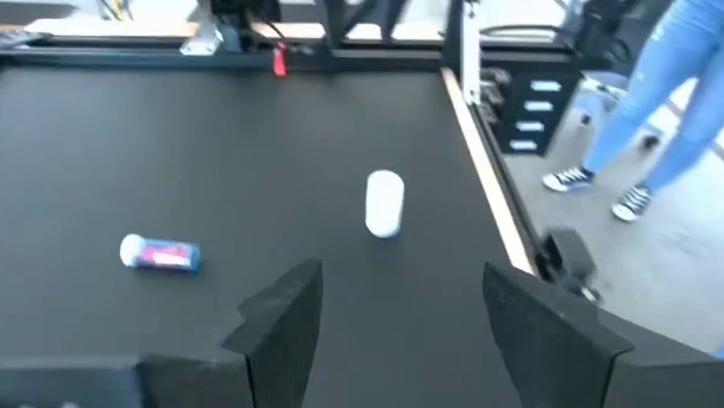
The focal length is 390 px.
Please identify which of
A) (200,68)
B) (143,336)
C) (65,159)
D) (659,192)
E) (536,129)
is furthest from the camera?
(659,192)

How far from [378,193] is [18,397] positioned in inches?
12.80

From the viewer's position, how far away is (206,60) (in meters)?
0.616

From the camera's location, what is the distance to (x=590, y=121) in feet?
6.623

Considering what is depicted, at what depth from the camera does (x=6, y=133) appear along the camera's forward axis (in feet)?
1.626

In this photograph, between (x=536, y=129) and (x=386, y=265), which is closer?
(x=386, y=265)

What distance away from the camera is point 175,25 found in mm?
704

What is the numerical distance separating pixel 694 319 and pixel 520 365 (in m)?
1.623

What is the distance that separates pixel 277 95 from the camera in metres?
0.572

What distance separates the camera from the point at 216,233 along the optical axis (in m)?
0.390

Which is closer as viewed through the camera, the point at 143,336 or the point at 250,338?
the point at 250,338

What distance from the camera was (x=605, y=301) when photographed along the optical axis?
128.2cm

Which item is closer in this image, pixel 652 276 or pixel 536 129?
pixel 536 129

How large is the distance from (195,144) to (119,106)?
155 mm

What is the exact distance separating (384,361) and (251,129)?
0.348 meters

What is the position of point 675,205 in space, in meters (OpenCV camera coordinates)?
(1.355, 0.005, 1.617)

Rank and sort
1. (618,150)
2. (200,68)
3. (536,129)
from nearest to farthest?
(200,68) → (536,129) → (618,150)

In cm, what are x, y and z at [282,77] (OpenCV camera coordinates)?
(-12.5, -19.8, 60.9)

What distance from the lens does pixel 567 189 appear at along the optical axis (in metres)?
1.662

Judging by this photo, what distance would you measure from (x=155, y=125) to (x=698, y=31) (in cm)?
160.0

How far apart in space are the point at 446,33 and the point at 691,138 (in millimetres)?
1335

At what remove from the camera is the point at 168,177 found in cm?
44.4

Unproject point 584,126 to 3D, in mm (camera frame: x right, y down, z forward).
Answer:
(1167, -406, 1989)
